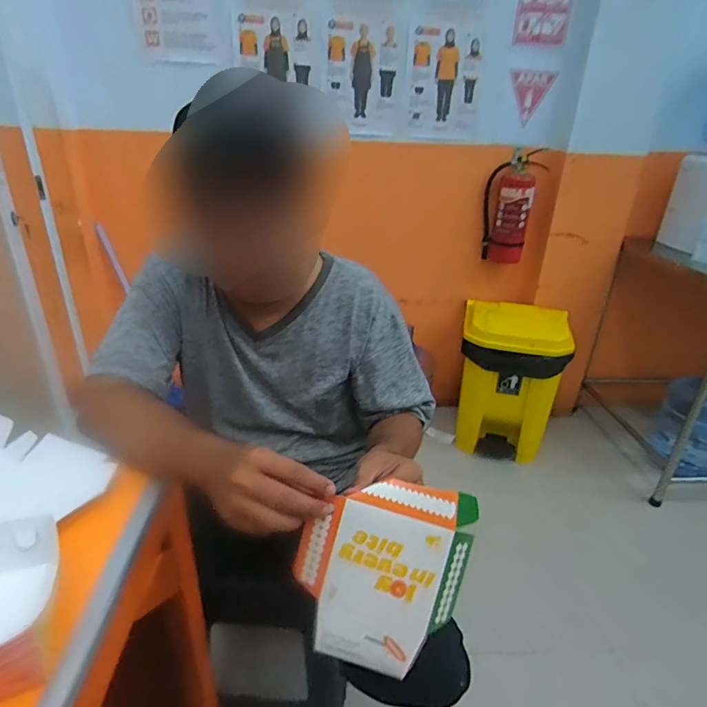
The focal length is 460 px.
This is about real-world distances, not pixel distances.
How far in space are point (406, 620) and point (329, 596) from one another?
3.02 inches

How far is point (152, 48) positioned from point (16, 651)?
1.74m

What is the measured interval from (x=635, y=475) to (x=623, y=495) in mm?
90

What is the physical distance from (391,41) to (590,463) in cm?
167.5

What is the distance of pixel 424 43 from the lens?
152.1cm

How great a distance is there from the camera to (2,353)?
145.6cm

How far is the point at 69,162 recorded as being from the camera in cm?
154.0

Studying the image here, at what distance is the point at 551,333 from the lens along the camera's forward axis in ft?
5.22

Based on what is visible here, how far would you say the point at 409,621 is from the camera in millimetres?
439

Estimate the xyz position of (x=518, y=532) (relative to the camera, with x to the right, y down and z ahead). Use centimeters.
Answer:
(68.1, 73.8, 190.3)

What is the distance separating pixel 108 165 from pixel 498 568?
2.14 meters

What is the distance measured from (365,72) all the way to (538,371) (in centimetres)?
117.8

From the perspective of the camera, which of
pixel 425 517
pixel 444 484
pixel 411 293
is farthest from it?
pixel 411 293

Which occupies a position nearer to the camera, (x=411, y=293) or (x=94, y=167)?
(x=94, y=167)

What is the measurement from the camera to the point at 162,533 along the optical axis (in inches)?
21.23

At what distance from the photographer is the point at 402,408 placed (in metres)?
0.74

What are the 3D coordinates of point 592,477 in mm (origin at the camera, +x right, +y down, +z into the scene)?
(906, 468, 1745)

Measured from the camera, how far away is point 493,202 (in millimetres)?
1695

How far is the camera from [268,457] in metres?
0.43

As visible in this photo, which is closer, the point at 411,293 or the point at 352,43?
the point at 352,43

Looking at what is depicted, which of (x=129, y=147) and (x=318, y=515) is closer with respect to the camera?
(x=318, y=515)

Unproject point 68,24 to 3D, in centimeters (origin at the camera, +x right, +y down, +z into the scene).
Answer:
(-85.4, -98.6, 138.2)

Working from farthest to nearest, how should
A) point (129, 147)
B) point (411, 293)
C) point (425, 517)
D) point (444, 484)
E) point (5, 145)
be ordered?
point (411, 293), point (444, 484), point (129, 147), point (5, 145), point (425, 517)
